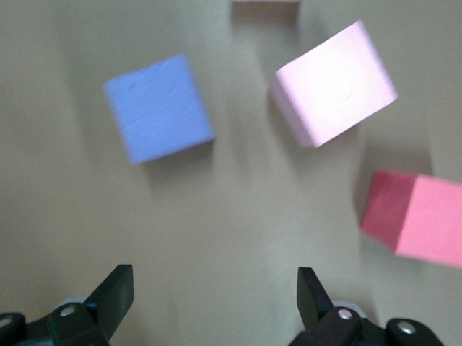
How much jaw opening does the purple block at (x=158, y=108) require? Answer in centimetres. 6.1 centimetres
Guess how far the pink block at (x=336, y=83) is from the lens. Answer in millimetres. 191 millimetres
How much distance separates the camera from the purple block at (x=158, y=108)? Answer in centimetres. 19.4 centimetres
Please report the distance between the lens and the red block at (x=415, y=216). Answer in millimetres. 201 millimetres
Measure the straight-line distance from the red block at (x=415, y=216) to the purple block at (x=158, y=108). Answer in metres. 0.199 metres
